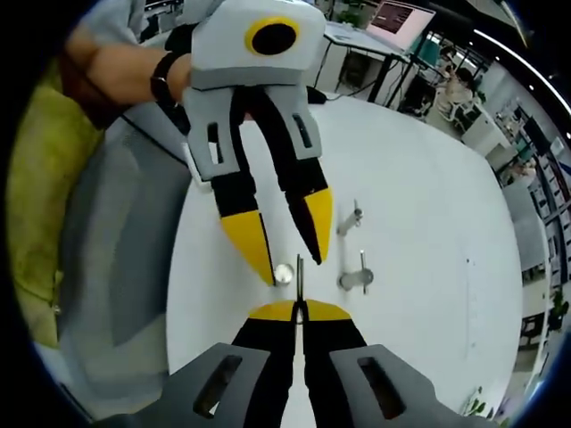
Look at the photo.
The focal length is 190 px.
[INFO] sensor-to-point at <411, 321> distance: 22.8cm.
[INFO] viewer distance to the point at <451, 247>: 29.7cm.
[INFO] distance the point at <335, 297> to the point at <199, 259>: 19.3cm.
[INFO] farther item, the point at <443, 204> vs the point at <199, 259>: The point at <443, 204>.
